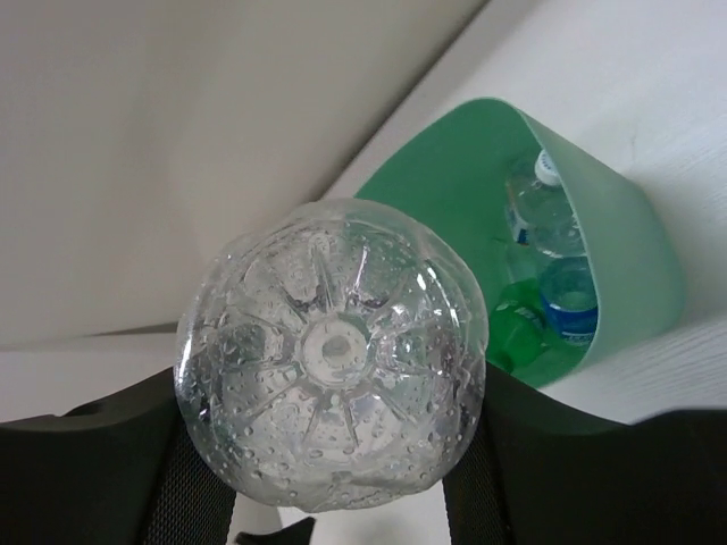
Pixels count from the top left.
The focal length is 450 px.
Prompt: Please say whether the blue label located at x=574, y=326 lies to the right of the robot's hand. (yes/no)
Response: yes

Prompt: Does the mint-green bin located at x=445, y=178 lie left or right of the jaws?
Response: right

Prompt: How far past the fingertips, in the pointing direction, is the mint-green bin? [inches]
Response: 9.7

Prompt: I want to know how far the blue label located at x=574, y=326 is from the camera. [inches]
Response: 16.8

